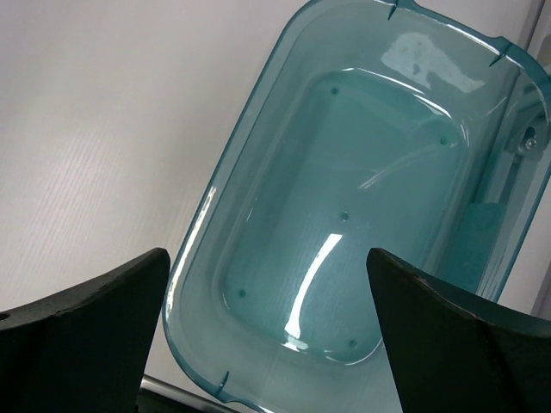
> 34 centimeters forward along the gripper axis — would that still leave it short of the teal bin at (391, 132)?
no
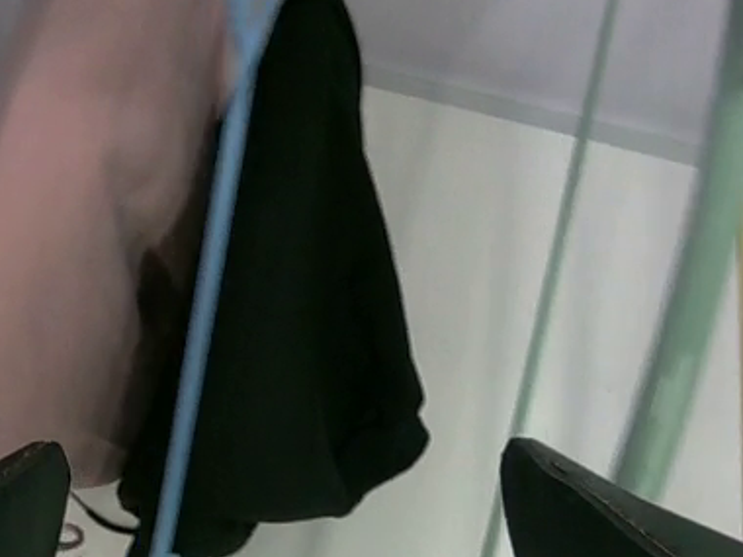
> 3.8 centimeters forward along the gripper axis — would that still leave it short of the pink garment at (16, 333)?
yes
